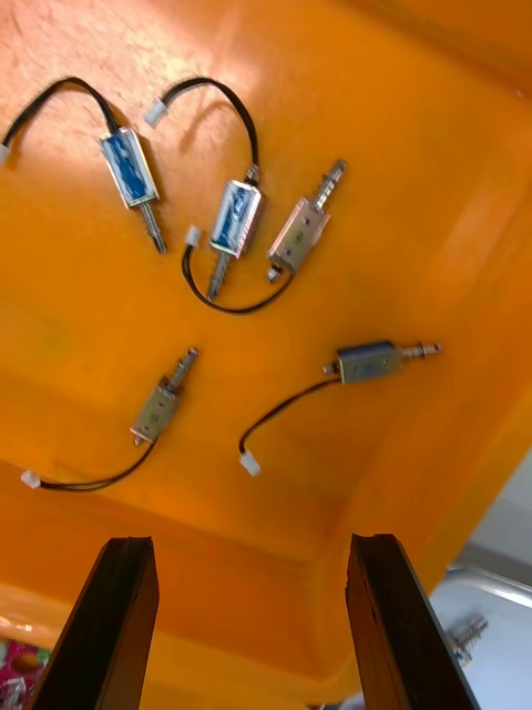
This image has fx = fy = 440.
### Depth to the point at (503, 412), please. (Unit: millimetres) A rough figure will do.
164

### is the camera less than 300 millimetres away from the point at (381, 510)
Yes

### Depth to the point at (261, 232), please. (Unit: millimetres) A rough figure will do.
204

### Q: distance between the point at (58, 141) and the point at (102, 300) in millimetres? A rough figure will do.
73

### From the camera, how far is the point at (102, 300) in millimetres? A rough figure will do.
214

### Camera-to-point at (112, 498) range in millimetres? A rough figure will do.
249

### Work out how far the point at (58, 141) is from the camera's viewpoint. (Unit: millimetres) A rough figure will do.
192

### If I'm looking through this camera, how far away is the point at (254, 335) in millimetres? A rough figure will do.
219

